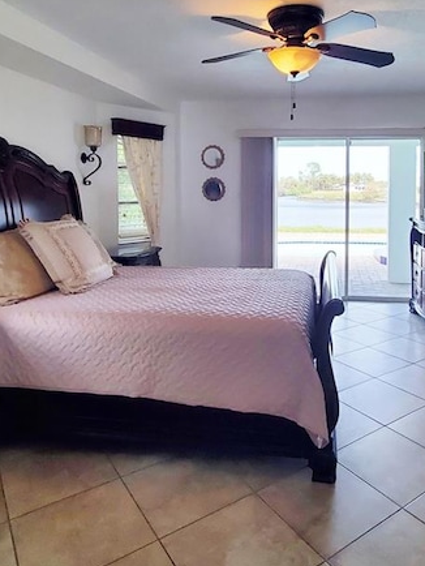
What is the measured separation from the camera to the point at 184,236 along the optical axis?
18.2 ft

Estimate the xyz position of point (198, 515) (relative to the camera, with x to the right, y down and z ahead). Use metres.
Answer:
(-0.03, 1.00, 2.10)

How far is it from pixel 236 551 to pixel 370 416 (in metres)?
1.25

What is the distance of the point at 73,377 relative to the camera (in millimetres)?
2485

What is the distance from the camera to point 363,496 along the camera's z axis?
209 cm

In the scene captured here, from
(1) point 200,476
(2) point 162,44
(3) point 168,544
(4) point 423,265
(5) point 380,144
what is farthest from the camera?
(5) point 380,144

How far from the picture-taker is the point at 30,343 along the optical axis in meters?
2.52

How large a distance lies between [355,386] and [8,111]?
11.0 ft

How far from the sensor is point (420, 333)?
13.2 ft

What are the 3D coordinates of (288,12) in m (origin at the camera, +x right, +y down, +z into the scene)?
(0.44, -1.56, 2.09)

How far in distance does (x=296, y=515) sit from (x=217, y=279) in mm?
1583

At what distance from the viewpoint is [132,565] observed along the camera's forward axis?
1881 millimetres

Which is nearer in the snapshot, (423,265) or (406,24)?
(406,24)

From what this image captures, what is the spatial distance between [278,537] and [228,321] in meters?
0.93

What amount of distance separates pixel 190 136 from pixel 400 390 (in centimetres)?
385

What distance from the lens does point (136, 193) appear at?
4.86m

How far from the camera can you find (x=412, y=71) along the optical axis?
11.1 ft

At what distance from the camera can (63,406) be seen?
262cm

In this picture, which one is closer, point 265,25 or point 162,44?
point 265,25

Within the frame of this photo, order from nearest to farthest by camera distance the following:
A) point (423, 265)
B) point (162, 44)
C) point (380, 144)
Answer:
point (162, 44)
point (423, 265)
point (380, 144)

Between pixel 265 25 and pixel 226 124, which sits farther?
pixel 226 124

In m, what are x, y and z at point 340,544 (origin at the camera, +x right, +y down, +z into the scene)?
(0.55, 1.04, 1.85)

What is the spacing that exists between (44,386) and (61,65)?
2.24 metres
